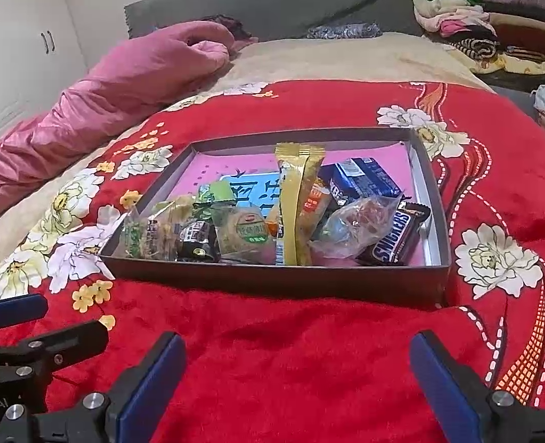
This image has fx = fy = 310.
How far from the camera would you say point (x=237, y=303) is (inches)? Number only.
=> 8.9
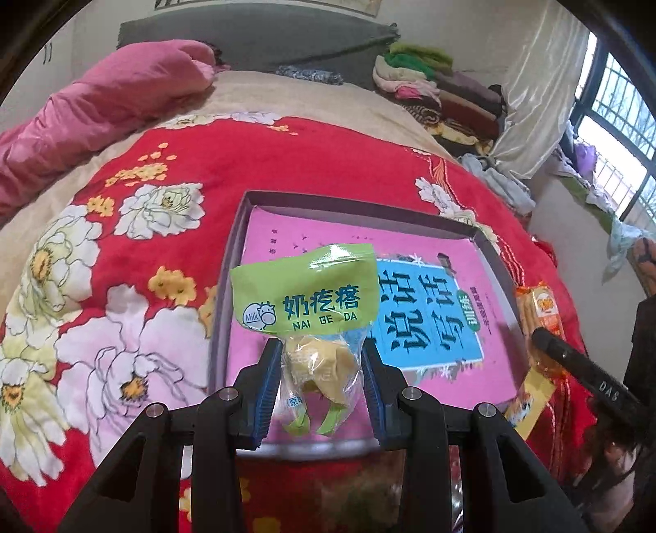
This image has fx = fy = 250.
How far from the camera would you say point (x=288, y=282) is (inches)? Number only.
=> 4.6
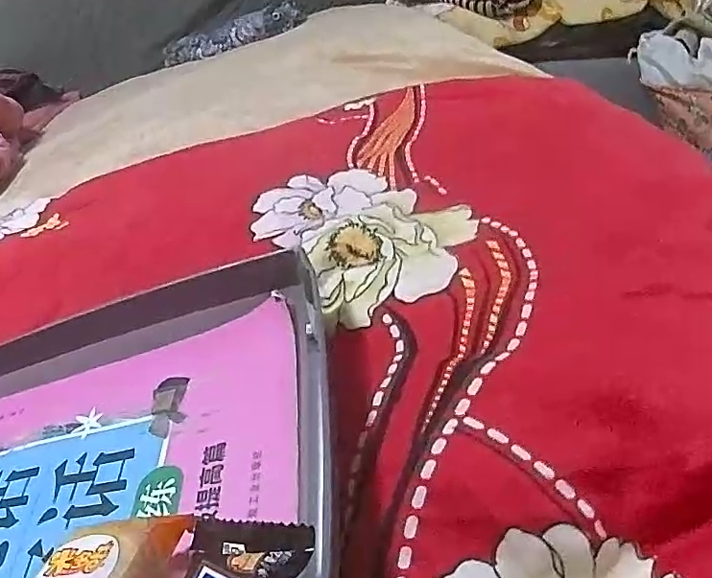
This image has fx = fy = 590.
How far from the camera would you say point (x=611, y=494) is (inches)? Number only.
=> 6.3
